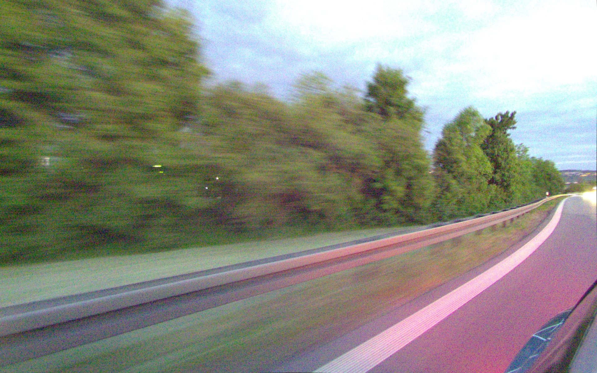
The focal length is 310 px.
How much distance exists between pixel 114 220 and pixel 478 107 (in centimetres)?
2435

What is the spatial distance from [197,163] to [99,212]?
11.0 ft

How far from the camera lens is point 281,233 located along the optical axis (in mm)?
13289

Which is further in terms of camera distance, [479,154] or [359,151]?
[479,154]

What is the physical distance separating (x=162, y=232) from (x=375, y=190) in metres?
10.3

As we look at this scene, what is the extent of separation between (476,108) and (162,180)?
885 inches

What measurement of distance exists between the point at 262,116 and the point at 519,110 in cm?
2713

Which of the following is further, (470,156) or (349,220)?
(470,156)

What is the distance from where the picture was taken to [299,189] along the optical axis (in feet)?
44.4

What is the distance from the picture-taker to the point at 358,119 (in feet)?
55.6

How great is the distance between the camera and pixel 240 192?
12.3 metres

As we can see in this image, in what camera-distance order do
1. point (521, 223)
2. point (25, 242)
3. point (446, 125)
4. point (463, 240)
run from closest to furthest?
point (463, 240) → point (25, 242) → point (521, 223) → point (446, 125)

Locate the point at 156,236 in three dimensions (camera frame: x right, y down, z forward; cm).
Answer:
(-490, 181, 1095)

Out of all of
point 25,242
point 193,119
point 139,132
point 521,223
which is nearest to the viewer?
point 25,242

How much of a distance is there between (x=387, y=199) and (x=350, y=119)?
4883 mm

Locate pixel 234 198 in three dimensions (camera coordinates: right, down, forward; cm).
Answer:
(-265, 67, 1376)

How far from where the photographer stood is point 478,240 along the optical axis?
327 inches

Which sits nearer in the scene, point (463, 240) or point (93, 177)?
point (463, 240)

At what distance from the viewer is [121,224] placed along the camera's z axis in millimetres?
9965

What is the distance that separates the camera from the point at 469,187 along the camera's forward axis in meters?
20.7

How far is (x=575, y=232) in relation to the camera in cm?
1061

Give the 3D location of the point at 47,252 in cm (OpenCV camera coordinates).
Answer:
(-854, 231, 1065)

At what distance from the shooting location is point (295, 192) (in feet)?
44.9
